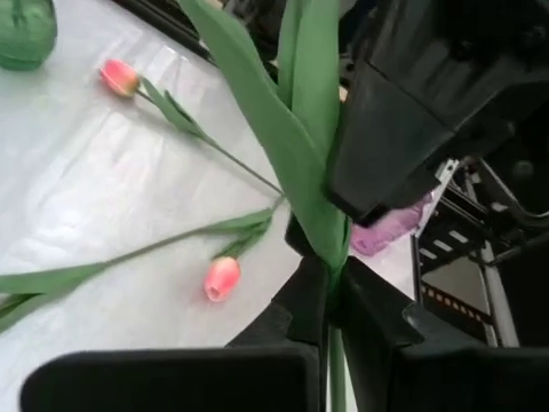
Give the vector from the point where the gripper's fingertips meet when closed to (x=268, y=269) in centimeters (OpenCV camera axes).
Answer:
(-2.4, 5.5, 33.0)

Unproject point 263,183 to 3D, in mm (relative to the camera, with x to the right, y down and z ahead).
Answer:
(-14, -30, 507)

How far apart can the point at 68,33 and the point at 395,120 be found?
504mm

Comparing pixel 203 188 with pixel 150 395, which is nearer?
pixel 150 395

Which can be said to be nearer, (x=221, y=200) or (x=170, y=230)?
(x=170, y=230)

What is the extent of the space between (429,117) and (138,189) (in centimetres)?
36.1

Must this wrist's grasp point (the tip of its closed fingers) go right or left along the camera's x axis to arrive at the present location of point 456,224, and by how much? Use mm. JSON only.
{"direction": "right", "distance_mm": 360}

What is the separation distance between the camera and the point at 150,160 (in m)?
0.435

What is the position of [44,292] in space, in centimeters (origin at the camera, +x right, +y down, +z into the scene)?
(-17.9, 6.7, 29.8)

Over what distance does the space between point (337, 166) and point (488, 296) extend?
8.617 feet

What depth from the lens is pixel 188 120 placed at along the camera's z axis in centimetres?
48.3

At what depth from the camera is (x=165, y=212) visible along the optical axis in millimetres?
409

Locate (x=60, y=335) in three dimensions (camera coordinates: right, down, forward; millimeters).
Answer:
(-170, 103, 303)

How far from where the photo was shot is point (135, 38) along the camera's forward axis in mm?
529

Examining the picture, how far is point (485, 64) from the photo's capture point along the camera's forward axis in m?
0.101

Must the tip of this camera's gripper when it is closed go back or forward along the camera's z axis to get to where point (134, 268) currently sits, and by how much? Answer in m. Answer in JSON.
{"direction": "forward", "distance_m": 0.251}

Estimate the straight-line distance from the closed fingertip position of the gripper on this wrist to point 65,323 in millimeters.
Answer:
284

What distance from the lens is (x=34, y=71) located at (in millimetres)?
419

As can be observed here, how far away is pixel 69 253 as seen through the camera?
0.339 metres

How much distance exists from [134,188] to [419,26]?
14.14 inches

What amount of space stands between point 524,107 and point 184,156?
1.321ft

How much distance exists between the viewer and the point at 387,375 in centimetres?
6.1

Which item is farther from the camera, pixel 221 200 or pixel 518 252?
pixel 518 252

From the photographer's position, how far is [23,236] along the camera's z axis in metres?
0.327

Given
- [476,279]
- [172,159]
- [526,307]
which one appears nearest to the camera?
[172,159]

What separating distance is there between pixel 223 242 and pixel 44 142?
205 mm

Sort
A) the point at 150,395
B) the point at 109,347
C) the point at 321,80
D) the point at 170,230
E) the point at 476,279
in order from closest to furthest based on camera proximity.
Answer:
the point at 150,395 < the point at 321,80 < the point at 109,347 < the point at 170,230 < the point at 476,279
